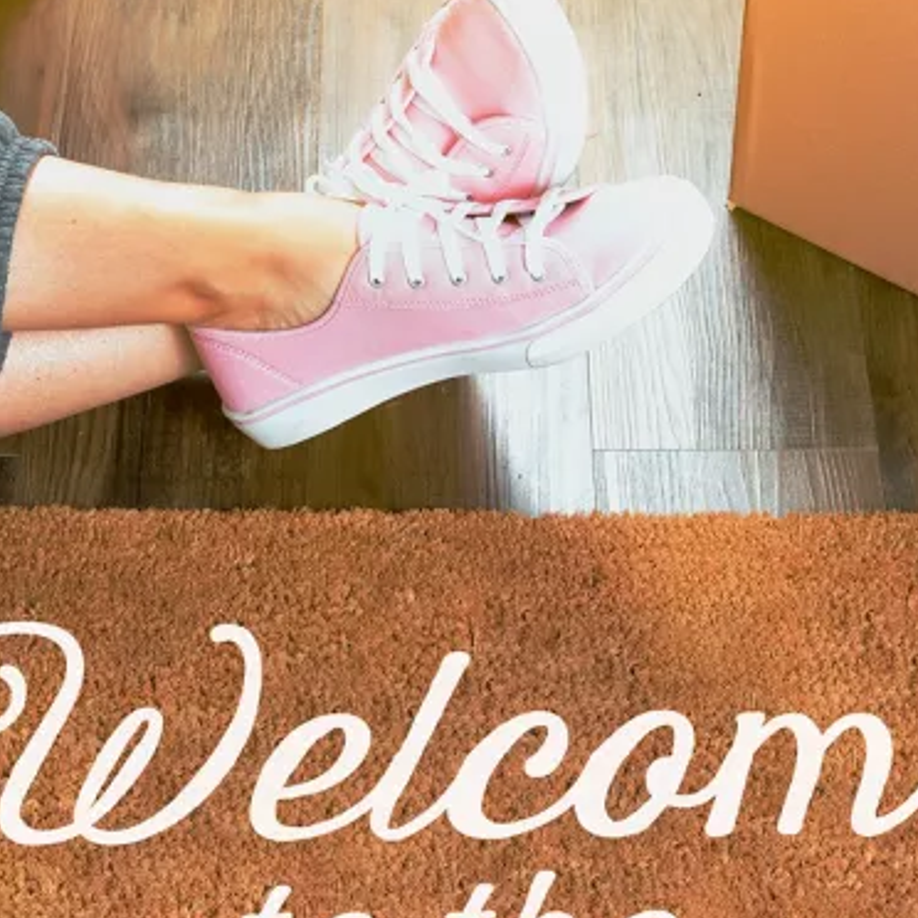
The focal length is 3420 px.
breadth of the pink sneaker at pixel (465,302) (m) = 0.08
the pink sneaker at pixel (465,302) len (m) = 0.25
